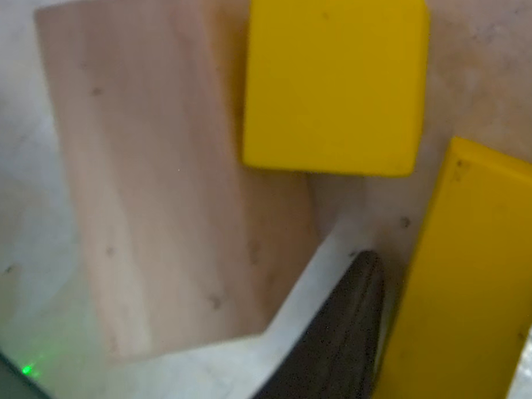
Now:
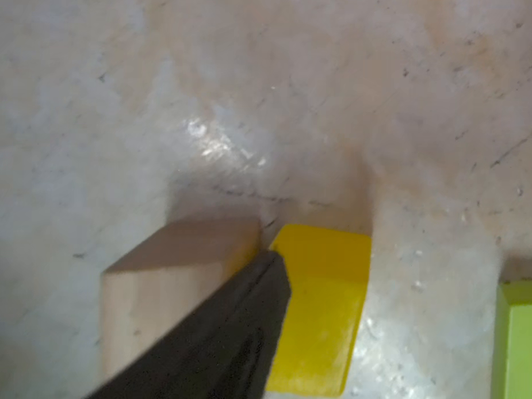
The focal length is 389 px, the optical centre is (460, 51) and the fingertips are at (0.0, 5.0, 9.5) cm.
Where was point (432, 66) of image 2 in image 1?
out of view
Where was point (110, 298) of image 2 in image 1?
[49, 41]
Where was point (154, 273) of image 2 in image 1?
[103, 2]
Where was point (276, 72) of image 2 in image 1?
out of view
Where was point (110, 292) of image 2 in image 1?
[47, 33]
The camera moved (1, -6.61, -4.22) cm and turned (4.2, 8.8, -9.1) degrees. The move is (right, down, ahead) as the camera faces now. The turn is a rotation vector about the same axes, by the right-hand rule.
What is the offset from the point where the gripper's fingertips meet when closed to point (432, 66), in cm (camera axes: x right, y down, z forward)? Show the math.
In image 1: out of view, so can't triangulate
Estimated depth ≈ 14.1 cm
Right of the camera = (x - centre x) × depth / focal length = (432 - 460) × 14.1 / 389 = -1.0 cm
Down from the camera = (y - centre y) × depth / focal length = (66 - 51) × 14.1 / 389 = 0.5 cm
Offset = (right, down, depth) - fingertips = (-1.0, 0.5, 14.1) - (0.0, 5.0, 9.5) = (-1.0, -4.5, 4.6) cm
Between the fingers? no
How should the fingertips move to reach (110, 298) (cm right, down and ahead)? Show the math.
In image 1: (49, 41)
Lens distortion: small
Without the rotation = (49, 41) rotated by (-4.2, -8.8, 9.1) degrees = (-93, -13)
Parallax in y = -13 - 298 = -311 px
Pixels from centre = -13 - 51 = -64 px
Depth = (focal length × move down - pixels from centre × move ahead) / parallax = (389 × (-6.61) - (-64) × (-4.22)) / (-311) = (-2571.29 - 270.08) / (-311) = -2841.37 / (-311) = 9.1 cm
Right of the camera ≈ -8.3 cm
Down from the camera ≈ 5.4 cm
Offset = (right, down, depth) - fingertips = (-8.3, 5.4, 9.1) - (0.0, 5.0, 9.5) = (-8.3, 0.4, -0.4) cm
Between the fingers? no
